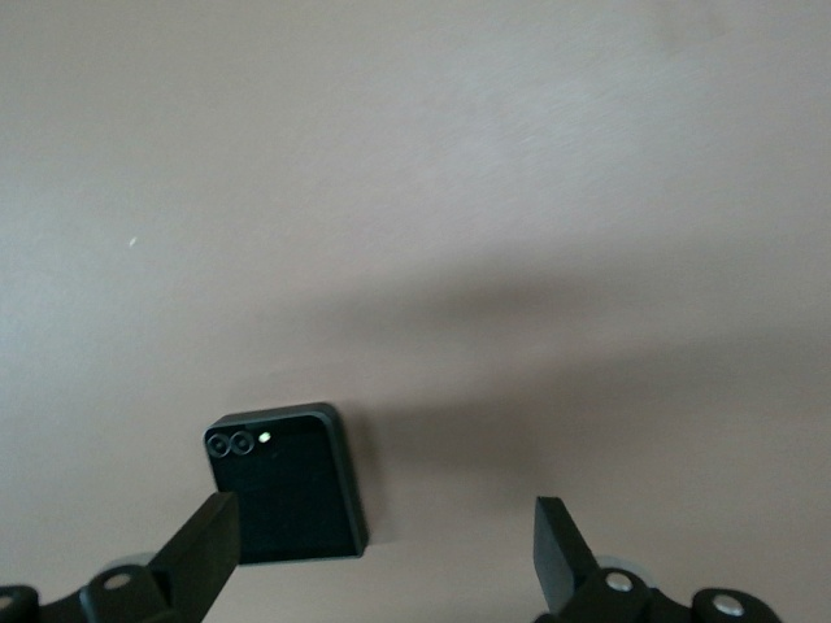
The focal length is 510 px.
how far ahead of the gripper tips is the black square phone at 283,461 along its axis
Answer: About 90 millimetres
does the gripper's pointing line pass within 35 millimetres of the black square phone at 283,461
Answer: No
